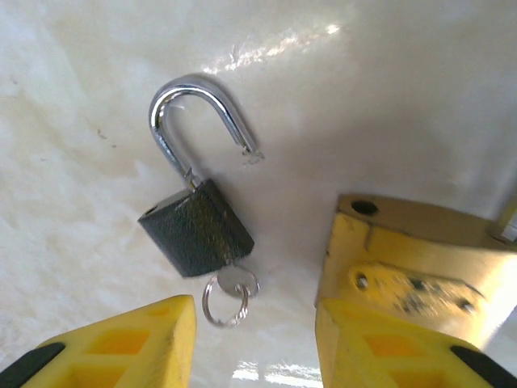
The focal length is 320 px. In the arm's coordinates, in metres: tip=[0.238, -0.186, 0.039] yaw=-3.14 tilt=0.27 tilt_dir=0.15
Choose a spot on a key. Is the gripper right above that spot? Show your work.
Key: at (234, 280)
Where the gripper would land: (274, 259)
Gap right in the image: about -0.016 m
Gap up in the image: about -0.015 m
Image right, in the arm's axes = (cos(yaw), sin(yaw)) = (cos(-3.14), sin(-3.14)) = (-1.000, -0.002)
Image up, in the arm's axes = (-sin(yaw), cos(yaw)) = (0.002, -1.000)
Move = gap right * image right + gap up * image up = -0.016 * (-1.000, -0.002) + (-0.015) * (0.002, -1.000) = (0.016, 0.015) m
Target = tip + move = (0.238, -0.186) + (0.016, 0.015) = (0.254, -0.171) m
Length of the move = sqrt(0.016^2 + 0.015^2) = 0.022 m
Lined up (within 0.02 m)? 0.022 >= 0.02, so no
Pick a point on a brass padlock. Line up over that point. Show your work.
Brass padlock: at (404, 259)
Where the gripper would land: (274, 259)
Gap right in the image: about 0.037 m
Gap up in the image: about 0.023 m
Image right, in the arm's axes = (cos(yaw), sin(yaw)) = (cos(-3.14), sin(-3.14)) = (-1.000, -0.002)
Image up, in the arm's axes = (-sin(yaw), cos(yaw)) = (0.002, -1.000)
Move = gap right * image right + gap up * image up = 0.037 * (-1.000, -0.002) + 0.023 * (0.002, -1.000) = (-0.037, -0.023) m
Target = tip + move = (0.238, -0.186) + (-0.037, -0.023) = (0.201, -0.209) m
Length of the move = sqrt((-0.037)^2 + (-0.023)^2) = 0.044 m
Lined up already (within 0.02 m)? 0.044 >= 0.02, so no
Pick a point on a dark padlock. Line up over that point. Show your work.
Dark padlock: at (196, 229)
Where the gripper would land: (274, 259)
Gap right in the image: about -0.024 m
Gap up in the image: about 0.015 m
Image right, in the arm's axes = (cos(yaw), sin(yaw)) = (cos(-3.14), sin(-3.14)) = (-1.000, -0.002)
Image up, in the arm's axes = (-sin(yaw), cos(yaw)) = (0.002, -1.000)
Move = gap right * image right + gap up * image up = -0.024 * (-1.000, -0.002) + 0.015 * (0.002, -1.000) = (0.024, -0.015) m
Target = tip + move = (0.238, -0.186) + (0.024, -0.015) = (0.262, -0.201) m
Length of the move = sqrt(0.024^2 + (-0.015)^2) = 0.028 m
Lined up already (within 0.02 m)? 0.028 >= 0.02, so no
